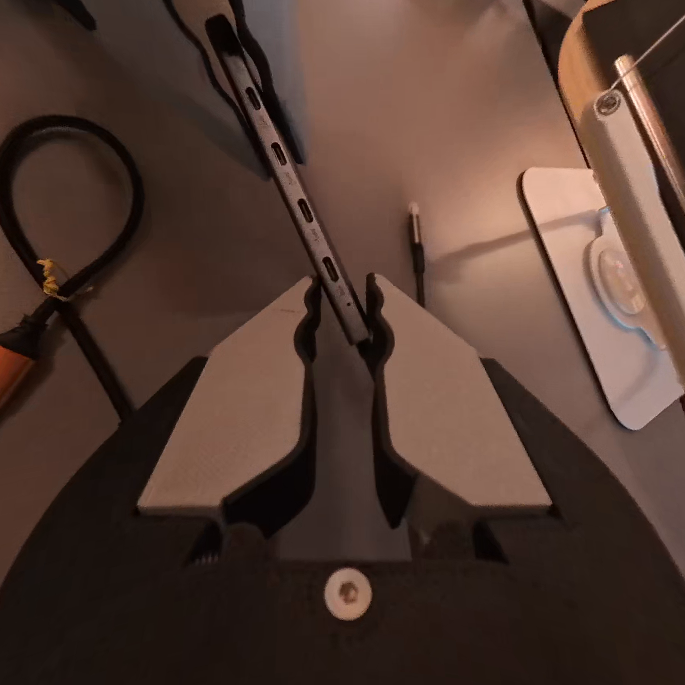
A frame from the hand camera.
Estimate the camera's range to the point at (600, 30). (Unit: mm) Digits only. 227
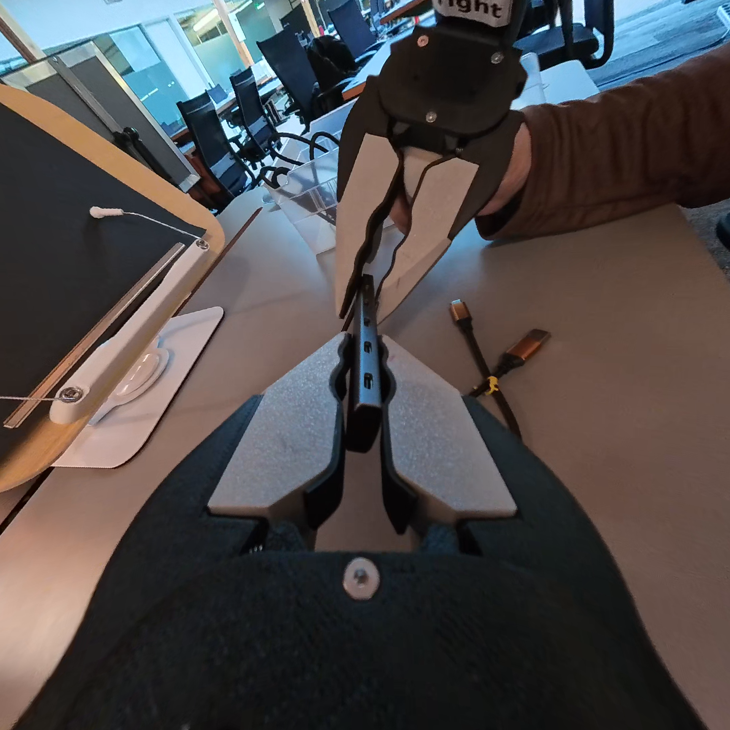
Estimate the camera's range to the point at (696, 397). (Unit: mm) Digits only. 153
